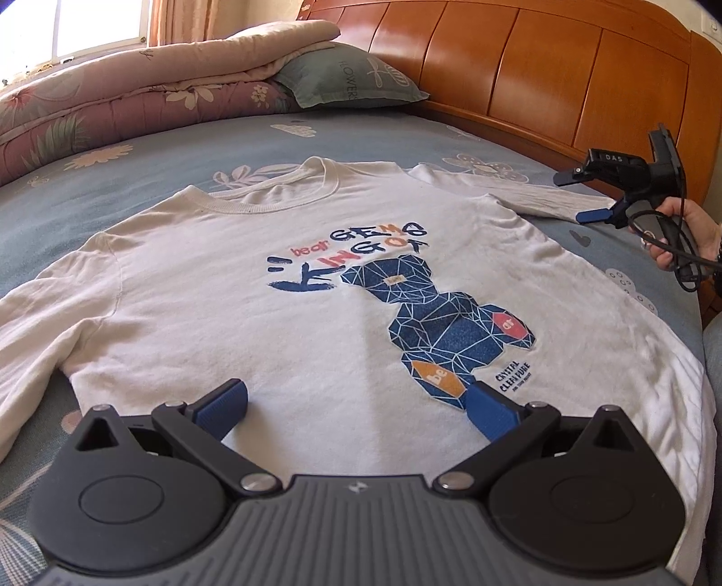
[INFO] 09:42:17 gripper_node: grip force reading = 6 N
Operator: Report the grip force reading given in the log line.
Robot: The grip force reading is 6 N.
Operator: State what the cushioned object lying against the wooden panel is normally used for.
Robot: Resting the head on
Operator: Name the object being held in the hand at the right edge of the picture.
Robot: A black gripper with blue pads
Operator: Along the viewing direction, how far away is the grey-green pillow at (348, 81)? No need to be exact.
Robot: 740 mm.
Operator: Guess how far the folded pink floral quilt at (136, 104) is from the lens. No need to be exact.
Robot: 542 mm.
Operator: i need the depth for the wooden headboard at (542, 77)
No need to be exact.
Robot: 632 mm.
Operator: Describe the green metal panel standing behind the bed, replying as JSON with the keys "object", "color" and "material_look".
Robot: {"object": "headboard", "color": "orange-brown, not green", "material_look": "wood, not metal"}
